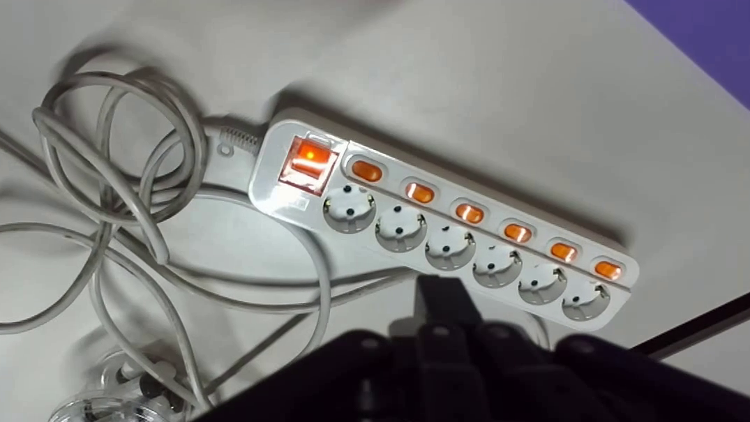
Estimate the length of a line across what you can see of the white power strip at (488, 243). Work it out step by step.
Real size ≈ 31.3 cm
Endpoints: (259, 152), (627, 298)
Size in pixels = √((627 - 259)² + (298 - 152)²) = 396 px
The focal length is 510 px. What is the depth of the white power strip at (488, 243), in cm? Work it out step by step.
Distance = focal length × real size / size in pixels = 510 × 31.3 / 396 = 40.3 cm
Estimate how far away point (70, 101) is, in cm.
37.0
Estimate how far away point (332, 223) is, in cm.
39.0
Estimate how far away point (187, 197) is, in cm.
38.5
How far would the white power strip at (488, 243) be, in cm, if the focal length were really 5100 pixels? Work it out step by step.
Distance = focal length × real size / size in pixels = 5100 × 31.3 / 396 = 403.1 cm
